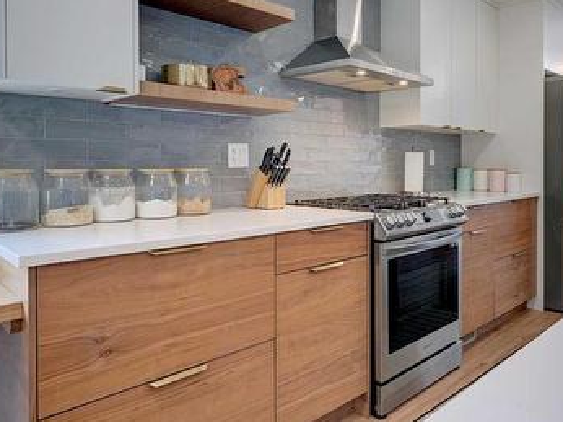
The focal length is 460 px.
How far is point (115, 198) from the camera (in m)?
1.731
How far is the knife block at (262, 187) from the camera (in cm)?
220.7
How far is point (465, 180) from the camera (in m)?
3.730
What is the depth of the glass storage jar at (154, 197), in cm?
184.3
